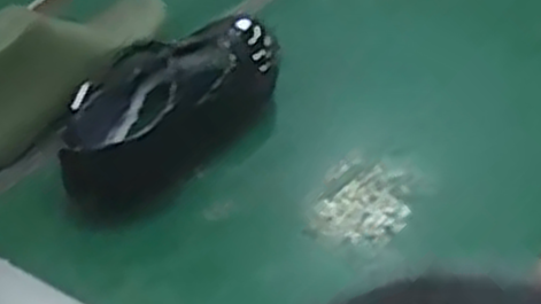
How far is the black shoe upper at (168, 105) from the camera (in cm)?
69.0
